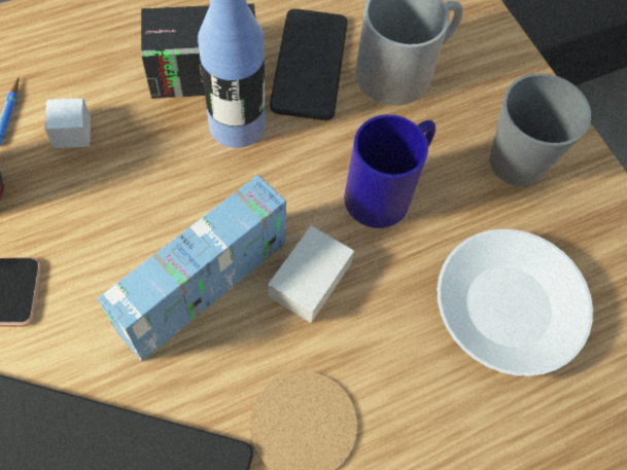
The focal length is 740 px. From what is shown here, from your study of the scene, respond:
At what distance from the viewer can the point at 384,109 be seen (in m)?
0.82

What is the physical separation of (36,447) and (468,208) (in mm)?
469

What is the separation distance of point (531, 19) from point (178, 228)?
1304 mm

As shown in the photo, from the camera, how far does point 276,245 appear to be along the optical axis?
2.371 feet

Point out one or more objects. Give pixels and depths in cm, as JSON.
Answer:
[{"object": "phone", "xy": [309, 65], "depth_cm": 82.9}, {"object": "pen", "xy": [5, 115], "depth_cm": 77.7}, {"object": "cup", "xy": [541, 119], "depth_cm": 77.2}, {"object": "coaster", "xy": [303, 425], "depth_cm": 65.7}]

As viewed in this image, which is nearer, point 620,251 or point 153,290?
point 153,290

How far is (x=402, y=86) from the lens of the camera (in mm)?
792

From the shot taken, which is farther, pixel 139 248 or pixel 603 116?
pixel 603 116

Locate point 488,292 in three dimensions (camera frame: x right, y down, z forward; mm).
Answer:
(171, 56, 723)

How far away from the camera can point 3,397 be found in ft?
2.12

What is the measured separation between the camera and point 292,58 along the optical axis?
0.83 meters

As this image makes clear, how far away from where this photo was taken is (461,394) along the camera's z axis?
0.68 m

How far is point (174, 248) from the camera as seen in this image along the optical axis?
63.2 cm

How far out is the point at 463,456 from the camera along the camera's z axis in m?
0.66

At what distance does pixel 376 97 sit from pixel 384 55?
7.0 cm

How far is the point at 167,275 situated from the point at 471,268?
0.30 m

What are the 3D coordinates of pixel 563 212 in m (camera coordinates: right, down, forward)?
(0.261, -0.024, 0.772)

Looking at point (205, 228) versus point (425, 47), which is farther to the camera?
point (425, 47)
